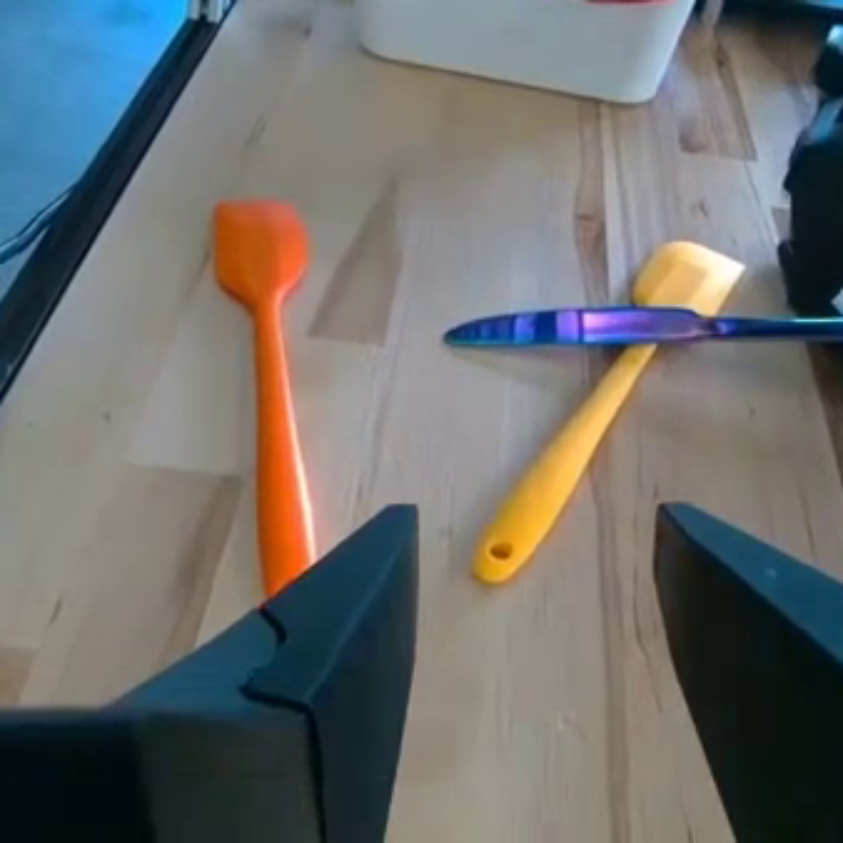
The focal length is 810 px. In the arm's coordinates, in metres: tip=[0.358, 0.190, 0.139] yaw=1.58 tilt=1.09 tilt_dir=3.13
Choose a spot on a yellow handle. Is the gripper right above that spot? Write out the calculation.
Yellow handle: at (537, 502)
Where the gripper would land: (482, 822)
Error right in the picture ≈ 0.019 m
Error up in the picture ≈ 0.099 m
Picture right, in the arm's axes = (cos(yaw), sin(yaw)) = (cos(1.58), sin(1.58)) = (-0.009, 1.000)
Picture up, in the arm's axes = (-sin(yaw), cos(yaw)) = (-1.000, -0.009)
Move = error right × picture right + error up × picture up = 0.019 × (-0.009, 1.000) + 0.099 × (-1.000, -0.009) = (-0.099, 0.018) m
New position = tip + move = (0.358, 0.190) + (-0.099, 0.018) = (0.259, 0.208) m
Distance to move = √((-0.099)² + 0.018²) = 0.101 m
Lined up (within 0.02 m)? 0.101 ≥ 0.02, so no
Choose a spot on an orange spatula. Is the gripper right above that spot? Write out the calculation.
Orange spatula: at (260, 233)
Where the gripper would land: (482, 822)
Error right in the picture ≈ -0.098 m
Error up in the picture ≈ 0.228 m
Picture right, in the arm's axes = (cos(yaw), sin(yaw)) = (cos(1.58), sin(1.58)) = (-0.009, 1.000)
Picture up, in the arm's axes = (-sin(yaw), cos(yaw)) = (-1.000, -0.009)
Move = error right × picture right + error up × picture up = -0.098 × (-0.009, 1.000) + 0.228 × (-1.000, -0.009) = (-0.227, -0.100) m
New position = tip + move = (0.358, 0.190) + (-0.227, -0.100) = (0.131, 0.090) m
Distance to move = √((-0.227)² + (-0.100)²) = 0.248 m
Lined up (within 0.02 m)? 0.248 ≥ 0.02, so no
